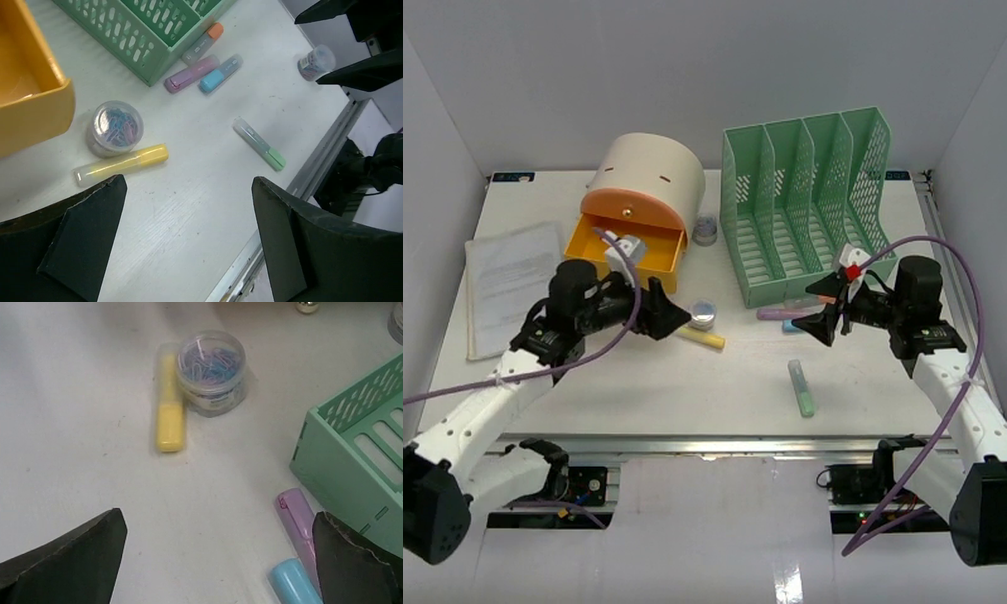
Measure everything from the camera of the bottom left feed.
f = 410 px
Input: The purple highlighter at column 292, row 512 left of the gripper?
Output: No.
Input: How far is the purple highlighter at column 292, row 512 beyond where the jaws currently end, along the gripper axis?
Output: 0.100 meters.
